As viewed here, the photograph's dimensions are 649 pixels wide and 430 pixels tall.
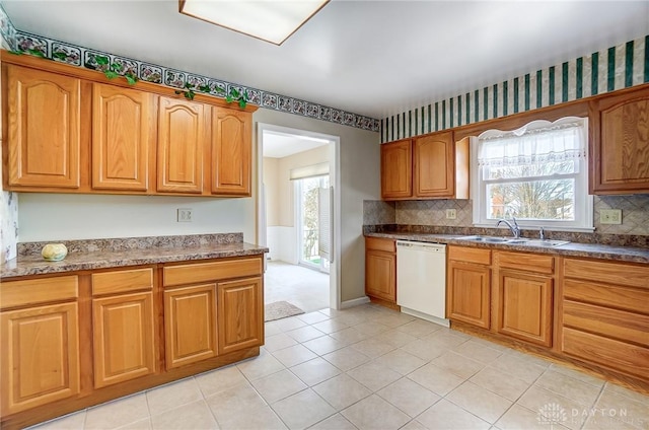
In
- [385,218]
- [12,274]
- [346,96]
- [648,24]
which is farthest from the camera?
[385,218]

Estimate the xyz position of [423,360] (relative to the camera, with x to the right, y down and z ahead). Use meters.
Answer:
(0.81, 1.20, 2.50)

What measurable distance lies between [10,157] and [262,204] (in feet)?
5.95

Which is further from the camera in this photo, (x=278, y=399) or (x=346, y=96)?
(x=346, y=96)

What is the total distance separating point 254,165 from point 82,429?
2.30 metres

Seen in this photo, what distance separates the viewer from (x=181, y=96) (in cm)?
240

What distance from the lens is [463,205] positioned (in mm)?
3631

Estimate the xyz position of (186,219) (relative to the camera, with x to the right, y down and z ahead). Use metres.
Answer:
(-1.24, 0.04, 2.72)

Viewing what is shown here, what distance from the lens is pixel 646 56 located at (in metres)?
2.14

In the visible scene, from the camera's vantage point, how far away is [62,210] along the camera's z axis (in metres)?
2.22

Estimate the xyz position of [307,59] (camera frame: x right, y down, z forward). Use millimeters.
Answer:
(-137, -1274, 2482)

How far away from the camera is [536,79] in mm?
2695

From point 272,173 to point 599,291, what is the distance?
20.2 feet

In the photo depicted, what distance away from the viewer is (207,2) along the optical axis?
1617mm

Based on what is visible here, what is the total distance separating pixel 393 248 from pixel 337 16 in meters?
2.57

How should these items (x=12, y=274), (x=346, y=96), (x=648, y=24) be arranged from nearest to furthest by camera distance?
(x=12, y=274), (x=648, y=24), (x=346, y=96)

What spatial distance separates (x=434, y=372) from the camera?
7.56 ft

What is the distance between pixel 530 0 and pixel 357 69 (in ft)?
4.20

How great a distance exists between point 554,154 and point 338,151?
224cm

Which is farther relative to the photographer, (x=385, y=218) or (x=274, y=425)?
(x=385, y=218)

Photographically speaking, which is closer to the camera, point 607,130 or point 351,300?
point 607,130

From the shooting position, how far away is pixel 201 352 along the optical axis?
228cm

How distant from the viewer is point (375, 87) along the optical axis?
122 inches
